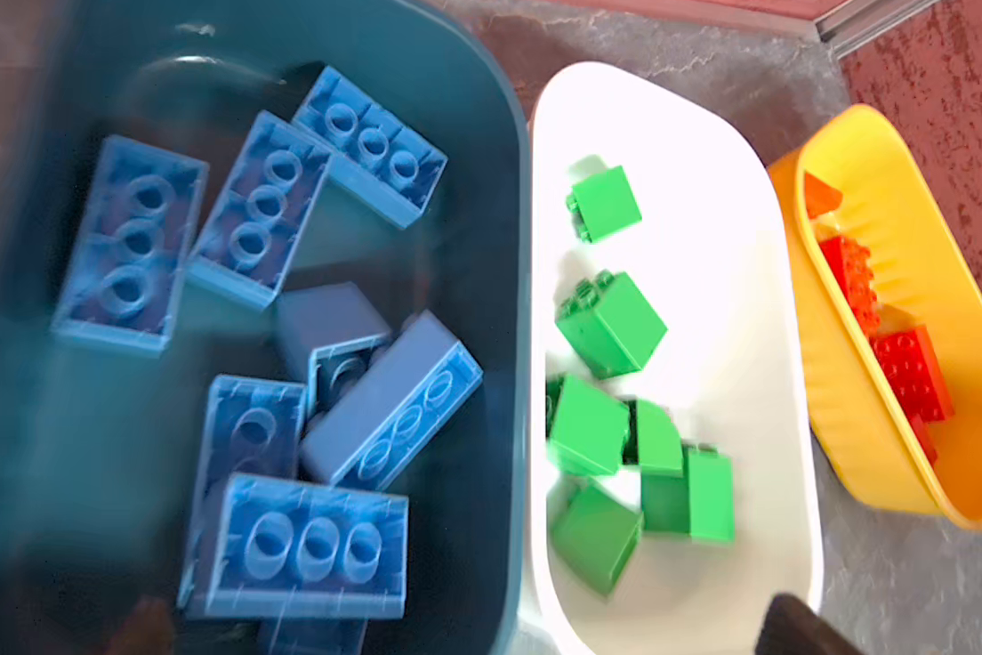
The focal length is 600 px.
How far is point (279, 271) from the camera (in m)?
0.227
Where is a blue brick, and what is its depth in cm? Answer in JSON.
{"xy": [118, 300], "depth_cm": 19.7}
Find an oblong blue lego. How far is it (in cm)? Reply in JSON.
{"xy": [385, 166], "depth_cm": 26.1}
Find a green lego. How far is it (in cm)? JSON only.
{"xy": [610, 326], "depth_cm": 28.7}
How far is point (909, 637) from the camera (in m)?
0.406
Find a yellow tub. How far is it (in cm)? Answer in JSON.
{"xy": [854, 155], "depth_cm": 43.5}
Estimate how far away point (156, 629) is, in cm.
9.0
